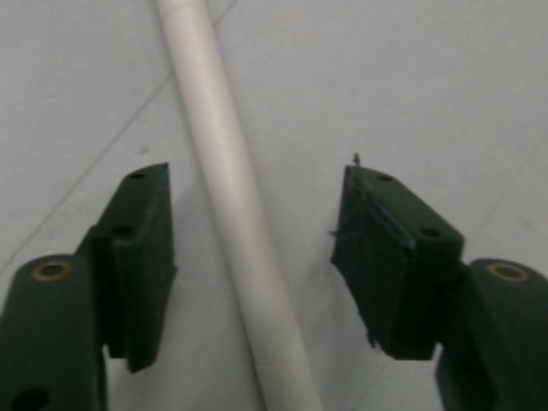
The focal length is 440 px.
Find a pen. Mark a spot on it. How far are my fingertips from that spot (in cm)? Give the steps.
Where the fingertips would meet: at (246, 224), depth ≈ 10.8 cm
Pen: at (243, 243), depth ≈ 11.0 cm
Forward = object depth - fingertip depth = 11.0 - 10.8 = 0.2 cm
Right of the fingertips ≈ 0.0 cm
Down from the fingertips ≈ 0.5 cm
Total distance = sqrt(forward^2 + right^2 + down^2) = sqrt(0.2^2 + 0.0^2 + 0.5^2) = 0.5 cm
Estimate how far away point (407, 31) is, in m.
0.124
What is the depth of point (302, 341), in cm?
11.2
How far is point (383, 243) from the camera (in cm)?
8.3
